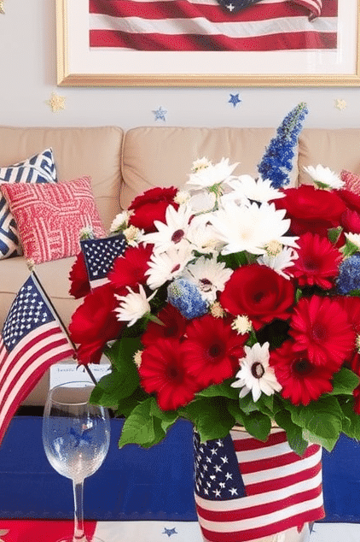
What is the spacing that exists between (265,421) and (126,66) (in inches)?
121

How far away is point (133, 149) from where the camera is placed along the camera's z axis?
366 cm

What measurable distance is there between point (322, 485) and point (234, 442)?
349mm

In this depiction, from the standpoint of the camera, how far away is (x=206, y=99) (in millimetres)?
3869

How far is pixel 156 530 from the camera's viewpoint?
1.21 metres

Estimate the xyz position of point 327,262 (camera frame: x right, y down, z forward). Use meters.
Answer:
(0.14, -0.01, 0.90)

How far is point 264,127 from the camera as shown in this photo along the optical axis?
377 centimetres

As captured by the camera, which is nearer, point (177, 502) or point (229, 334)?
point (229, 334)

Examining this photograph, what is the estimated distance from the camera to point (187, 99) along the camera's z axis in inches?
152

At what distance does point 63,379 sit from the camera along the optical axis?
1212 millimetres

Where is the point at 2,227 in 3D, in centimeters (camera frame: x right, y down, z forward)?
(-62, -15, 338)

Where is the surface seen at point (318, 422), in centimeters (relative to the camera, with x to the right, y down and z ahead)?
(13, 14, 91)

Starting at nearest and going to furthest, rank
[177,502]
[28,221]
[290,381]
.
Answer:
1. [290,381]
2. [177,502]
3. [28,221]

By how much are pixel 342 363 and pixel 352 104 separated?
10.1 feet

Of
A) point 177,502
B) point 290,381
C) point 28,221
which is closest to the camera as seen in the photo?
point 290,381

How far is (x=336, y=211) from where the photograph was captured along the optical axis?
3.13 feet

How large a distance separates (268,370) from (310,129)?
297 centimetres

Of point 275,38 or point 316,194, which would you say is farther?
point 275,38

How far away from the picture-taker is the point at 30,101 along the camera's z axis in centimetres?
390

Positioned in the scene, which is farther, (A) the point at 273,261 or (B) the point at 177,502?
(B) the point at 177,502

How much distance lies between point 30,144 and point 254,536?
9.33 feet

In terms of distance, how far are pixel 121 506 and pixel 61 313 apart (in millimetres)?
1730

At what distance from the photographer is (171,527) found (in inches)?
48.0
